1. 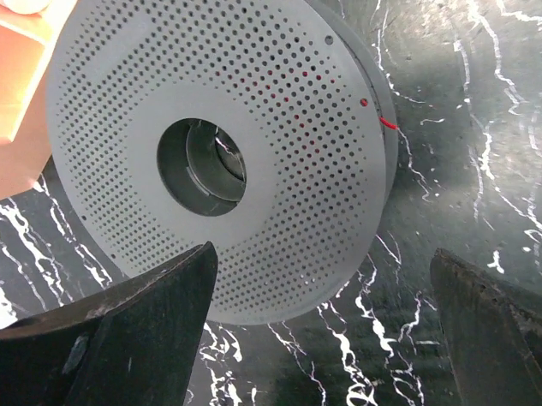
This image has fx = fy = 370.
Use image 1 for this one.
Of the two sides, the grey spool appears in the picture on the left.
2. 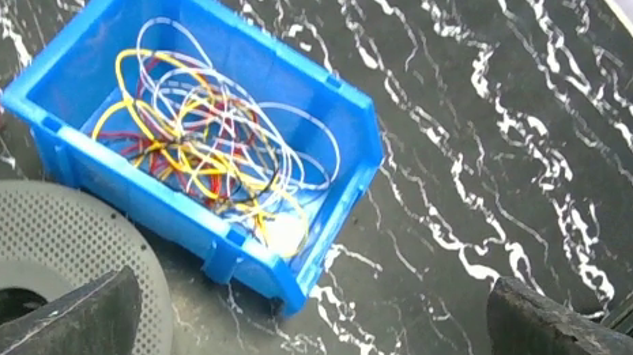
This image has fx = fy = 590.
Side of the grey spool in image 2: left.
